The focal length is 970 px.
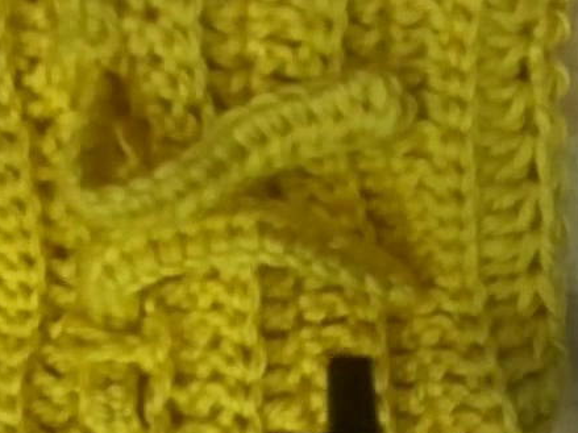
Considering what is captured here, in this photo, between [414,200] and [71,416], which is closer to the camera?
[414,200]

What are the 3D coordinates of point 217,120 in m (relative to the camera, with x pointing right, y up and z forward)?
(-0.013, 0.017, 0.181)

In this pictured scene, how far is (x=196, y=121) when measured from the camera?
0.611 feet

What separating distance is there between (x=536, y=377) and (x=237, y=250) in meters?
0.065

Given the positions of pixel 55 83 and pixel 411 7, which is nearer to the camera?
pixel 411 7

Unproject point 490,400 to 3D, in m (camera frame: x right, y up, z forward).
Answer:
(0.040, -0.036, 0.186)

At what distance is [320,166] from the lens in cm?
19.0

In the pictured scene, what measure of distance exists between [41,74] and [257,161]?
0.053 m

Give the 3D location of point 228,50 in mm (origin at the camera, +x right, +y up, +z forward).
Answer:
(-11, 31, 187)

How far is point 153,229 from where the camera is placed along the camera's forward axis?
0.181 meters

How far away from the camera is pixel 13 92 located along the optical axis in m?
0.204

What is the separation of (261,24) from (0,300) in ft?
0.275

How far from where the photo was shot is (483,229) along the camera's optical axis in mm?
184

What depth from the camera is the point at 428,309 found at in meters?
0.191

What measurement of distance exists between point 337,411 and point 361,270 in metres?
0.045

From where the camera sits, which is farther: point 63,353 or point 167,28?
point 63,353

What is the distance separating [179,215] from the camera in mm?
178

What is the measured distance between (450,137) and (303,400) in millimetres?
60

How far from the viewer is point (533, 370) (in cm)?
18.7

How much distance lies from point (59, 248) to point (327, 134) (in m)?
0.072

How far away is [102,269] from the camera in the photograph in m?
0.190
